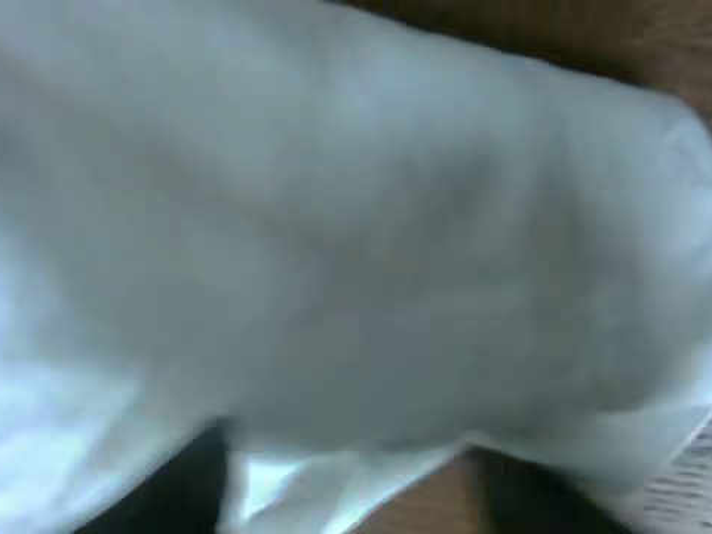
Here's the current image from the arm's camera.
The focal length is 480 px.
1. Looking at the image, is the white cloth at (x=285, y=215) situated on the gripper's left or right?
left
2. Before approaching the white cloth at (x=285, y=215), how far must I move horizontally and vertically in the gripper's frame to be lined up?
left by 0.013m, then up by 0.041m
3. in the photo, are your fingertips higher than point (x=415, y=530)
yes
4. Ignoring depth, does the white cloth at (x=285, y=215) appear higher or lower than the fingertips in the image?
higher
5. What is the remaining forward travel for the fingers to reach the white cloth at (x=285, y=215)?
approximately 0.017m
